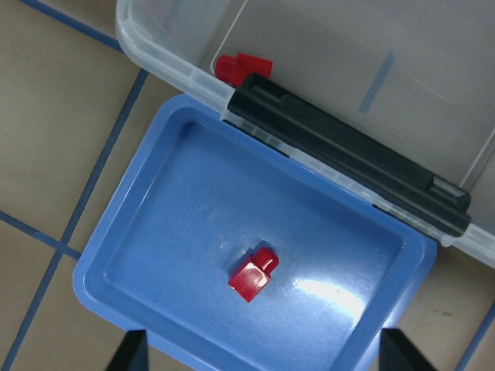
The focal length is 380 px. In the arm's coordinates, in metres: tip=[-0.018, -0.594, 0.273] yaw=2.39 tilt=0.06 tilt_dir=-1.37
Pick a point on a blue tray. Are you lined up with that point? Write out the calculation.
Blue tray: pixel (205, 195)
Spot straight below the gripper: (259, 231)
Gap right in the image ~ -0.062 m
Gap up in the image ~ 0.042 m
Image right, in the arm's axes = (cos(yaw), sin(yaw)) = (cos(2.39), sin(2.39)) = (-0.731, 0.683)
Image up, in the arm's axes = (-sin(yaw), cos(yaw)) = (-0.683, -0.731)
Move = gap right * image right + gap up * image up = -0.062 * (-0.731, 0.683) + 0.042 * (-0.683, -0.731) = (0.017, -0.073) m
Goal = tip + move = (-0.018, -0.594) + (0.017, -0.073) = (-0.001, -0.667) m
Distance to move = sqrt(0.017**2 + (-0.073)**2) = 0.075 m
Lined up (within 0.02 m)? 0.075 >= 0.02, so no
